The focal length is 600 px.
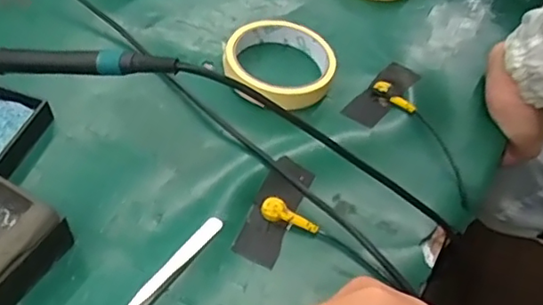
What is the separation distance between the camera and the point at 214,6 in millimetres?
542

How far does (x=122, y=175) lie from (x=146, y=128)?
48mm

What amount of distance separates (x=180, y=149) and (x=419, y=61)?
239 mm

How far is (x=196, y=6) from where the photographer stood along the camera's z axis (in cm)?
53.8

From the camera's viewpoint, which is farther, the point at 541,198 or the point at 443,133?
the point at 541,198

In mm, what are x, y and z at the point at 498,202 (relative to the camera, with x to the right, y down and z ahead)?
(320, 70, 864)

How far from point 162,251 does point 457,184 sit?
221mm

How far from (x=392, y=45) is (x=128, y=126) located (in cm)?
25.4

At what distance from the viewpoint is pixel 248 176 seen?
16.57 inches

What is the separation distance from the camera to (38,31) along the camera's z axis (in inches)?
19.50

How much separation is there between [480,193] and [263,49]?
0.21 m

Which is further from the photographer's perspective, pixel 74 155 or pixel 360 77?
pixel 360 77

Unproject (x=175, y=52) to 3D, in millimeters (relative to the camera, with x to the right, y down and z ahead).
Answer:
(-81, -86, 498)

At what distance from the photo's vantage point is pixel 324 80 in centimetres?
48.0

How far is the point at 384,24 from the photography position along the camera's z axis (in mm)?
576

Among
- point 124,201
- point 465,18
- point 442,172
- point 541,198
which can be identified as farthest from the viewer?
point 541,198

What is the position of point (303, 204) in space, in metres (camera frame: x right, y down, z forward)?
(0.021, 0.035, 0.412)

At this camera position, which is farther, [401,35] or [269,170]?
[401,35]

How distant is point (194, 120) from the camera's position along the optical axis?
45.8cm

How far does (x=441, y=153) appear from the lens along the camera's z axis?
0.46 meters

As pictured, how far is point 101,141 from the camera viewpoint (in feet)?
1.41

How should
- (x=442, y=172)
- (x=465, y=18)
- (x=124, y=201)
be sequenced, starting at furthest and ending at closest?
(x=465, y=18)
(x=442, y=172)
(x=124, y=201)

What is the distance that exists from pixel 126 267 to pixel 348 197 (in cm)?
16.1
